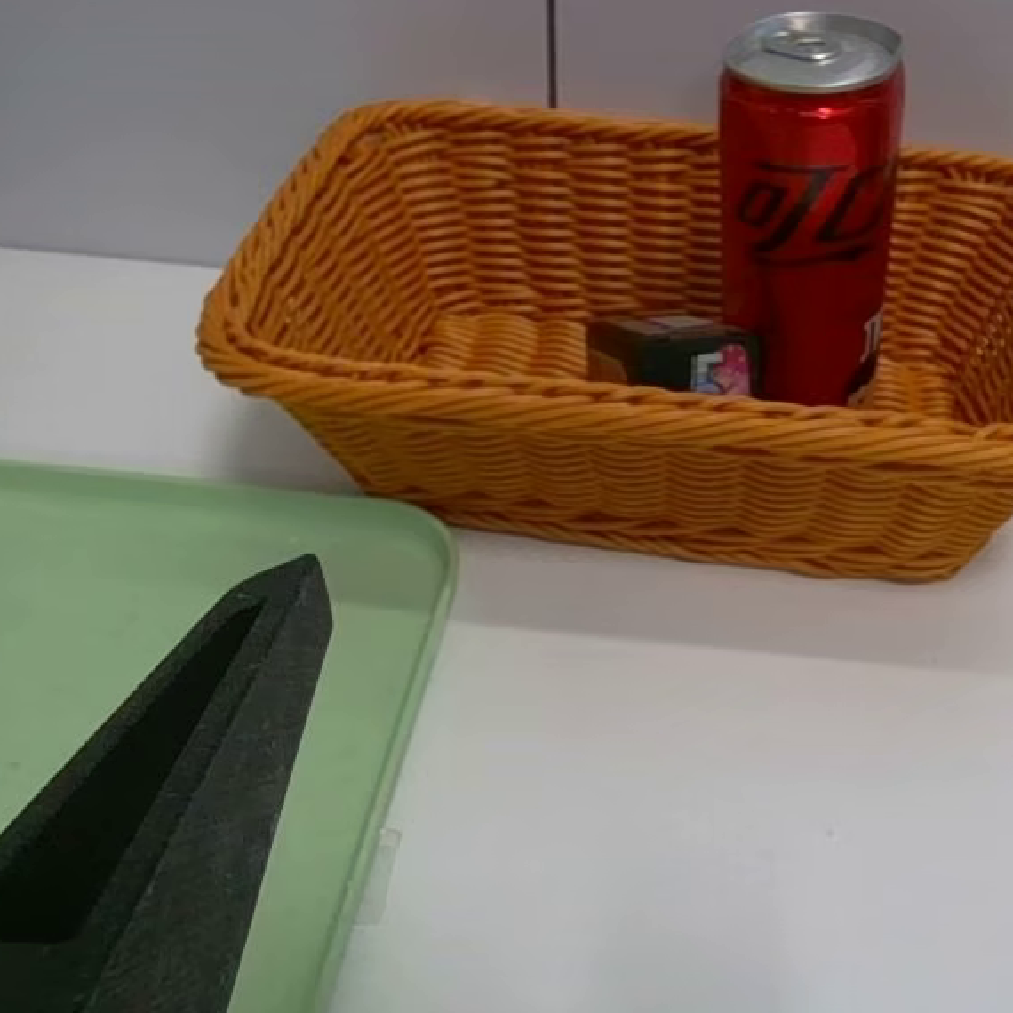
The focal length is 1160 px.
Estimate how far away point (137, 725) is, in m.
0.098
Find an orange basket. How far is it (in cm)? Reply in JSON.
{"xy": [470, 228], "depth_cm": 48.5}
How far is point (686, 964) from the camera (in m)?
0.310
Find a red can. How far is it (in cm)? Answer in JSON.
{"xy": [809, 80], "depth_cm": 32.7}
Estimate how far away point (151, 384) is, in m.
0.477
